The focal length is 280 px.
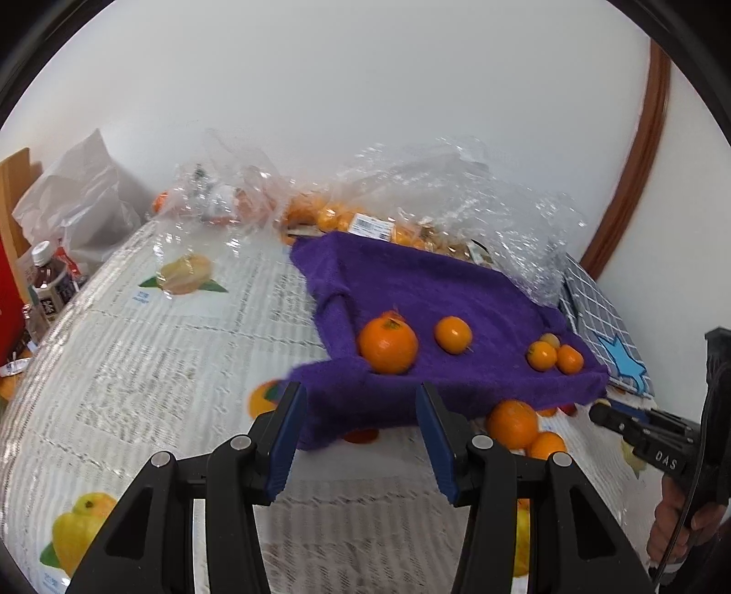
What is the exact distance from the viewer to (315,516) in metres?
0.115

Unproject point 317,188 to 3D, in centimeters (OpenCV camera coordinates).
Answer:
(-6.9, -19.9, 39.8)

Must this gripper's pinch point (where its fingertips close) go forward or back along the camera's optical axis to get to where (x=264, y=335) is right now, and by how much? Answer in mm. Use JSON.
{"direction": "forward", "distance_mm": 73}

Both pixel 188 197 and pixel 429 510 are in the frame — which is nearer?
pixel 429 510

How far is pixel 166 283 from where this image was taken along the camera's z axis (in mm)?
202

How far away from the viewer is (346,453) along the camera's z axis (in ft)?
0.486

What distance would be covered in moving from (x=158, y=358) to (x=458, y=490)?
0.622 feet

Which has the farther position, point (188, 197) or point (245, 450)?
point (188, 197)

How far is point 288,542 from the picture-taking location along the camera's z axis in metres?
0.099

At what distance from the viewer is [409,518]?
124mm

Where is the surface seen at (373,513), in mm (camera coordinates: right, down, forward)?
(6, 105, 123)

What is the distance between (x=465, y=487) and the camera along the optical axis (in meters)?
0.063

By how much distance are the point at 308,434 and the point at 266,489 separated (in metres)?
0.080

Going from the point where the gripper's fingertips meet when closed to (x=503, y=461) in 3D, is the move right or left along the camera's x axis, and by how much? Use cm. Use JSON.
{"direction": "right", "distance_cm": 4.0}

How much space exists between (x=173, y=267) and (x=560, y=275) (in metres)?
0.517

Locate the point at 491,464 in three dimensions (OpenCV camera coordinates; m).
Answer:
(0.036, 0.041, 0.064)

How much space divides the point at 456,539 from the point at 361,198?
0.422 meters

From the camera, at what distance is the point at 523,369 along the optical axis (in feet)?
0.845

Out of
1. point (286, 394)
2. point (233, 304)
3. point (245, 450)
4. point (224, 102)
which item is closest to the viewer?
point (245, 450)

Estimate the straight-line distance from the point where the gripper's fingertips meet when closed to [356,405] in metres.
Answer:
0.021

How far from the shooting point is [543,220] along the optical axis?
12.51 inches

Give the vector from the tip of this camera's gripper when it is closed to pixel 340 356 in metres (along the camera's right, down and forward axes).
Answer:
(-0.013, -0.011, 0.039)

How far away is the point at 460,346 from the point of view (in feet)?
0.765

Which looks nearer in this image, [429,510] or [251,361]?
[429,510]

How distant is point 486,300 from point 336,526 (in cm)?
33.6

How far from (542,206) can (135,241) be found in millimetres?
531

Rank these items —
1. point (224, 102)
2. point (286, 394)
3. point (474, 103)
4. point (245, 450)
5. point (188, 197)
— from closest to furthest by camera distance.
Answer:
point (245, 450), point (286, 394), point (188, 197), point (224, 102), point (474, 103)
